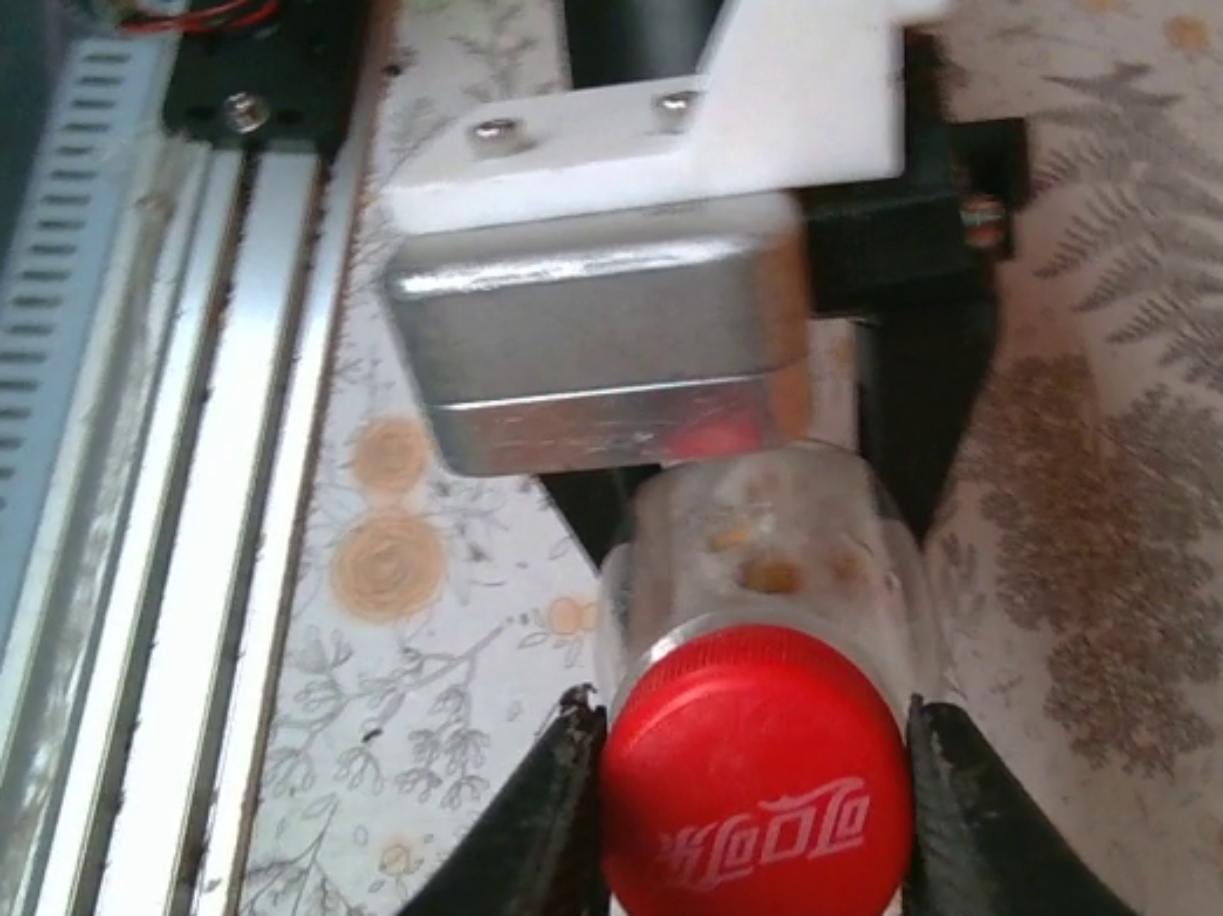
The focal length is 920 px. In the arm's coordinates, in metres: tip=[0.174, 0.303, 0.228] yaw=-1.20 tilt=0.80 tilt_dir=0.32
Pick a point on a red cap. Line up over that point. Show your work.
Red cap: at (755, 835)
Going straight down, the gripper lands at: (746, 754)
Error right in the picture ≈ -0.001 m
Error up in the picture ≈ -0.007 m
Picture right, in the arm's axes = (cos(yaw), sin(yaw)) = (cos(-1.20), sin(-1.20)) = (0.362, -0.932)
Picture up, in the arm's axes = (-sin(yaw), cos(yaw)) = (0.932, 0.362)
Move = error right × picture right + error up × picture up = -0.001 × (0.362, -0.932) + (-0.007) × (0.932, 0.362) = (-0.007, -0.002) m
New position = tip + move = (0.174, 0.303) + (-0.007, -0.002) = (0.167, 0.301) m
Distance to move = √((-0.007)² + (-0.002)²) = 0.007 m
Lined up already (within 0.02 m)? 0.007 < 0.02, so yes
